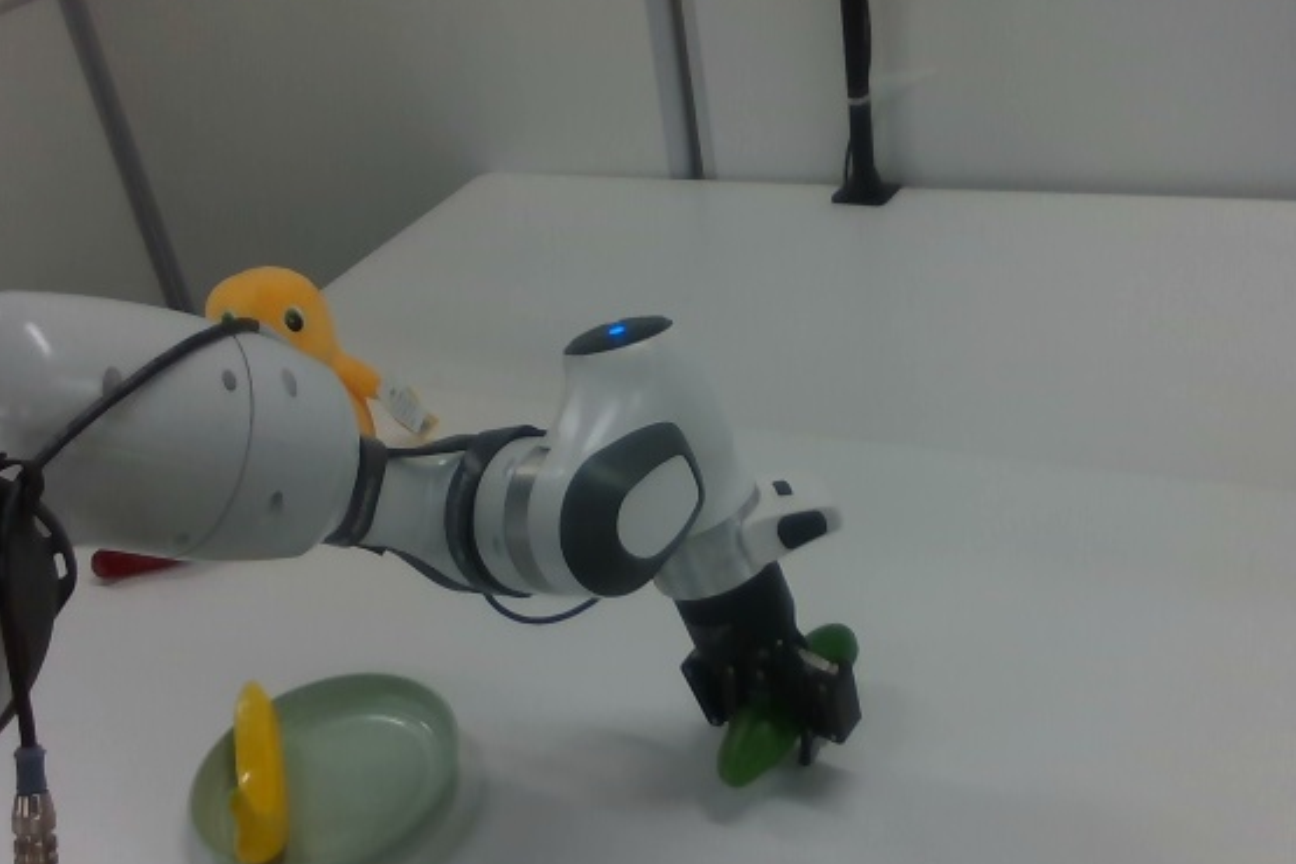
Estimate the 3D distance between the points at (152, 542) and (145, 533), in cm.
1.0
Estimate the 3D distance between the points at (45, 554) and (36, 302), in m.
0.107
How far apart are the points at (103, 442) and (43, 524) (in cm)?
4.4
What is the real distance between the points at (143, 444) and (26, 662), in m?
0.101
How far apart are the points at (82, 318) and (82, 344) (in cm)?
1.5
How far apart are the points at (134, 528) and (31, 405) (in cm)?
7.2
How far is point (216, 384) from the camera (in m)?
0.600
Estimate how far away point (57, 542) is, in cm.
54.5
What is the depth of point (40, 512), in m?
0.536
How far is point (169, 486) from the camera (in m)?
0.589
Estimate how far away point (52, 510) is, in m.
0.562
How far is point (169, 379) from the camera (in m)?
0.585
